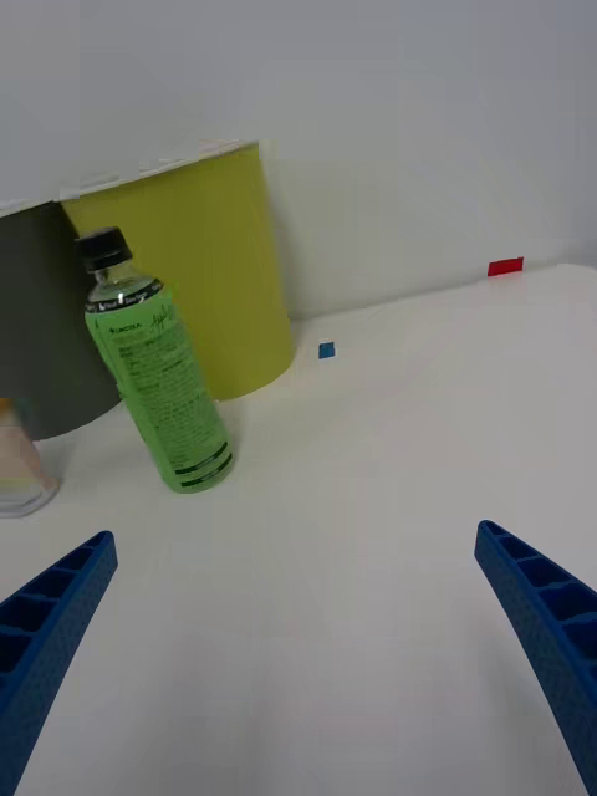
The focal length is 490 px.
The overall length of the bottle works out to 8.1 inches.
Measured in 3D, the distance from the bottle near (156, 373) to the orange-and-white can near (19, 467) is 6.8 inches.
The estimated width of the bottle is 2.4 inches.
